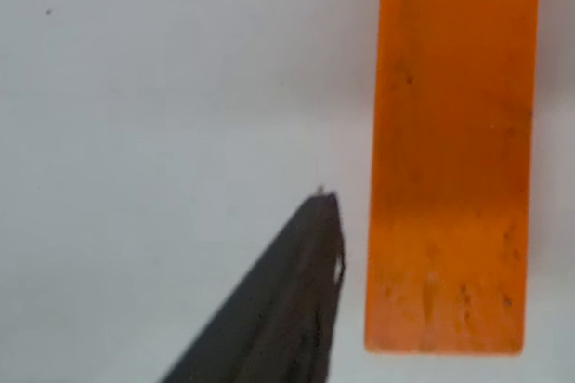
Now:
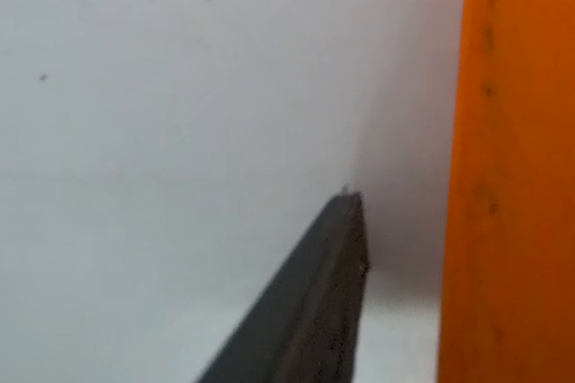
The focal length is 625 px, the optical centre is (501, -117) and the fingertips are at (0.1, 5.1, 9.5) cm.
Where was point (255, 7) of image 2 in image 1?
out of view
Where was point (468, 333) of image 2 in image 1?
[392, 176]
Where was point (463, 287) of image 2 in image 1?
[388, 142]
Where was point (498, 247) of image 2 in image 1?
[413, 110]
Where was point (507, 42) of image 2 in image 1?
out of view
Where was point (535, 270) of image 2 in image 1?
[443, 120]
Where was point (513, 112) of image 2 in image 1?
[422, 6]
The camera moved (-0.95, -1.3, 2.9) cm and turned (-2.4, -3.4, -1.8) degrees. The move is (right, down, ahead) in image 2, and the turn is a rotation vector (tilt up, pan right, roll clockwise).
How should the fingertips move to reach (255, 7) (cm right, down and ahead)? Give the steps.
In image 1: out of view, so can't triangulate
Depth ≈ 9.6 cm
Right of the camera = (x - centre x) · depth / focal length = (255 - 501) · 9.6 / 625 = -3.8 cm
Down from the camera = (y - centre y) · depth / focal length = (7 - (-117)) · 9.6 / 625 = 1.9 cm
Offset = (right, down, depth) - fingertips = (-3.8, 1.9, 9.6) - (0.1, 5.1, 9.5) = (-3.9, -3.2, 0.1) cm
Between the fingers? no
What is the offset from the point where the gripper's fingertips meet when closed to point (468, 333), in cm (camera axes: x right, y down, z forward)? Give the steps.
In image 1: (392, 176)
Lens distortion: small
Corrected for the turn = (392, 176) rotated by (2.4, 3.4, 1.8) degrees = (423, 139)
Parallax in y = 139 - 333 = -194 px
Pixels from centre = 139 - (-117) = 256 px
Depth = (focal length · move down - pixels from centre · move ahead) / parallax = (625 · (-1.3) - 256 · 2.9) / (-194) = (-812.5 - 742.4) / (-194) = -1554.9 / (-194) = 8.0 cm
Right of the camera ≈ -0.4 cm
Down from the camera ≈ 5.4 cm
Offset = (right, down, depth) - fingertips = (-0.4, 5.4, 8.0) - (0.1, 5.1, 9.5) = (-0.5, 0.3, -1.5) cm
Between the fingers? yes
